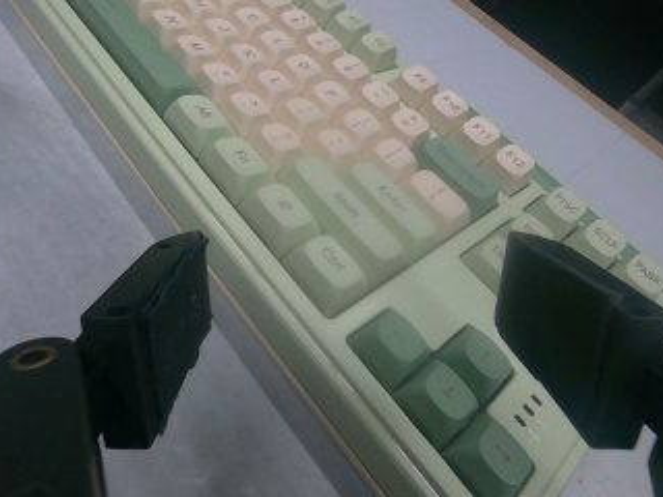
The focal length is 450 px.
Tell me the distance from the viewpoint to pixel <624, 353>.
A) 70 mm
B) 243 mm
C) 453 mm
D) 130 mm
A)
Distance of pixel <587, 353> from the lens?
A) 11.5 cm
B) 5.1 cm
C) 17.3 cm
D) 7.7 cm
D)
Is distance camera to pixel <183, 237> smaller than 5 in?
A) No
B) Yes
B)
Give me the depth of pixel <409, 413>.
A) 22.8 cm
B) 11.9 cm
B)
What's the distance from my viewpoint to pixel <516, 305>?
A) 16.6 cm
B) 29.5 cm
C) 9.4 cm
C)
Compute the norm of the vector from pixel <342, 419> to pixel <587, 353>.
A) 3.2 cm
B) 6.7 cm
B)
